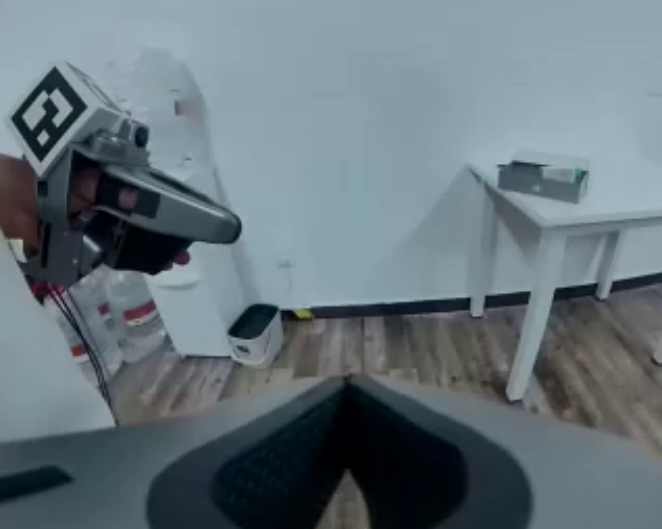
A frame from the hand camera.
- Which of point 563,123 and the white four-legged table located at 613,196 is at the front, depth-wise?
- The white four-legged table located at 613,196, by the look of it.
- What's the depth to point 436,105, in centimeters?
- About 102 cm from the camera.
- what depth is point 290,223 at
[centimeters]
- 132 cm.
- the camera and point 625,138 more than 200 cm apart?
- no
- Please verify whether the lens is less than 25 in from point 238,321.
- no
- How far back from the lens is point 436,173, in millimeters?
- Roughly 1154 mm from the viewpoint.
